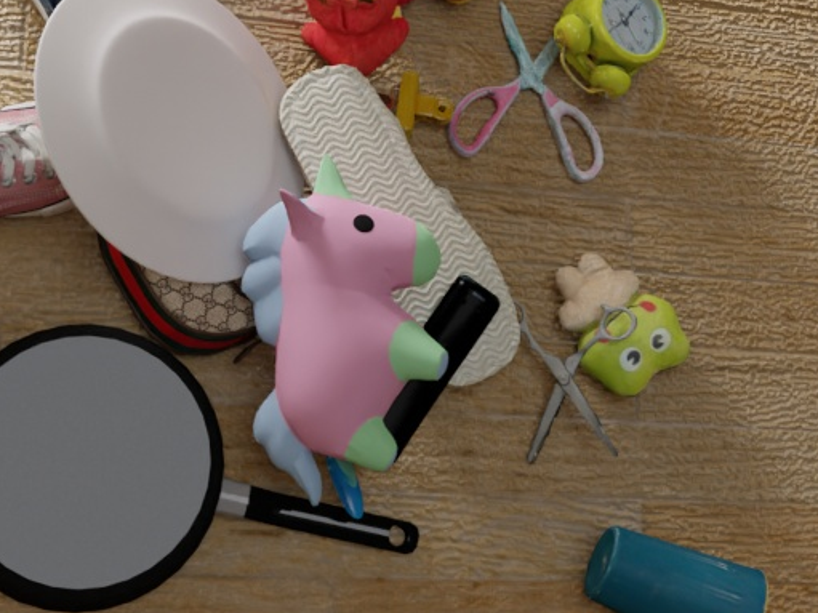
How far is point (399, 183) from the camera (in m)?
1.11
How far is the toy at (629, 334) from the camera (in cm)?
117.7
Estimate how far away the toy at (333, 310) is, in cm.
105.1
